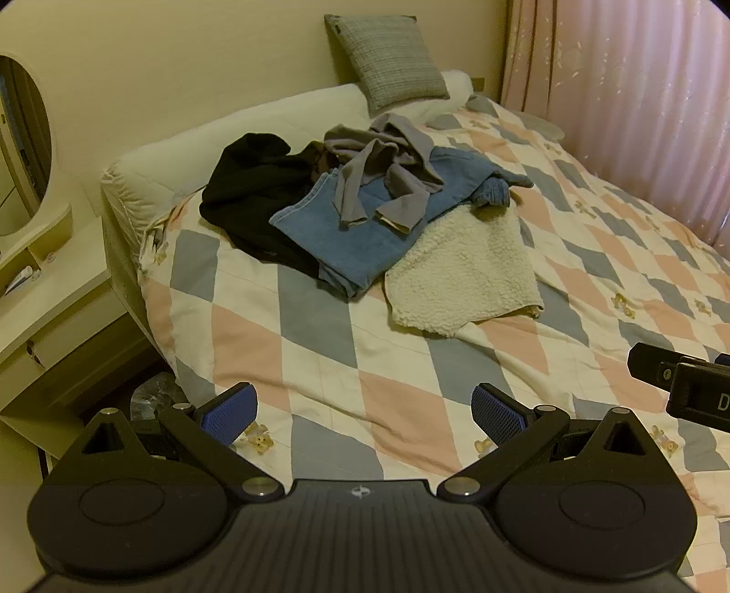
Question: How much distance separates the camera from the surface at (403, 90)? Roughly is fine.
Answer: 100 cm

Question: How much distance separates the camera from the surface at (372, 298)? Roughly is fine.
Answer: 58 cm

Question: How much distance separates the camera from the surface at (546, 534)? Roughly is fine.
Answer: 4 cm

Question: How much distance separates the camera from the surface at (219, 332)? Roughly is fine.
Answer: 55 cm

Question: How much distance separates the camera from the surface at (227, 217)? Roughly is fine.
Answer: 62 cm

Question: How much distance separates the camera from the surface at (410, 74)? Roughly is fine.
Answer: 99 cm

Question: Could you estimate how far the surface at (285, 251) is from the camera? Roughly is fine.
Answer: 59 cm

